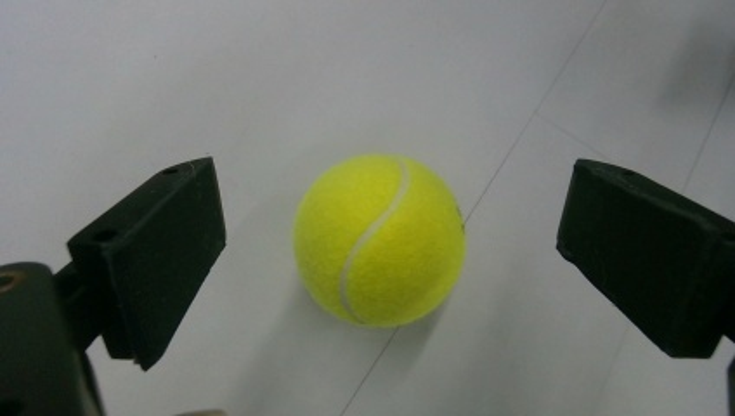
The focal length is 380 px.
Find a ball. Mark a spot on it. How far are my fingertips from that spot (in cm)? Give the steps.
Where the fingertips would meet: at (384, 191), depth ~ 10.8 cm
Ball: at (378, 236), depth ~ 11.8 cm
Ahead = object depth - fingertip depth = 11.8 - 10.8 = 1.0 cm
Right of the fingertips ~ -0.1 cm
Down from the fingertips ~ 1.3 cm
Distance = sqrt(ahead**2 + right**2 + down**2) = sqrt(1.0**2 + (-0.1)**2 + 1.3**2) = 1.6 cm
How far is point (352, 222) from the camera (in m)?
0.12
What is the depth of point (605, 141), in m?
0.22
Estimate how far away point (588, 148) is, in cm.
21.5
